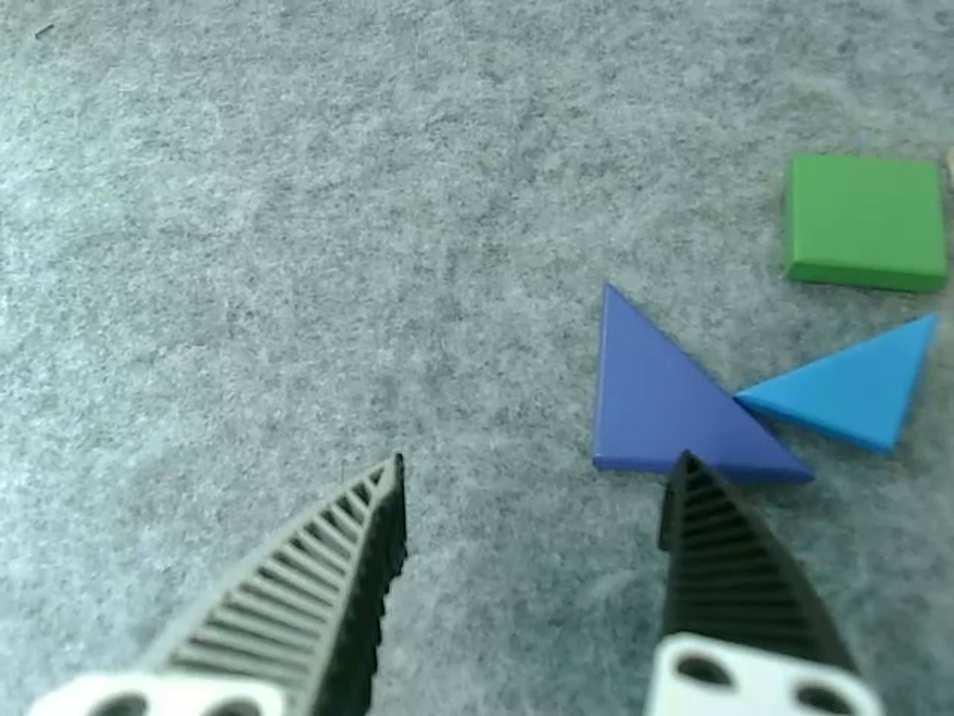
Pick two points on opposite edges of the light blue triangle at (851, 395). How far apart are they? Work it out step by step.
Real span ≈ 2.0 cm
Edge pixels: (834, 353), (874, 450)
Span in the image = √((874 − 834)² + (450 − 353)²) = 105 px
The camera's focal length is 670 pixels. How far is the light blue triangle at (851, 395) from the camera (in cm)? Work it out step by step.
Distance from the camera = focal length × real span ÷ span in the image = 670 × 2.0 ÷ 105 = 12.8 cm
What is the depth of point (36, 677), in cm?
16.2
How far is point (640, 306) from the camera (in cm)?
15.9
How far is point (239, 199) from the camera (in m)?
0.194
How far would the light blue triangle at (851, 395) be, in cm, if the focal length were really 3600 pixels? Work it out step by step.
Distance from the camera = focal length × real span ÷ span in the image = 3600 × 2.0 ÷ 105 = 68.6 cm
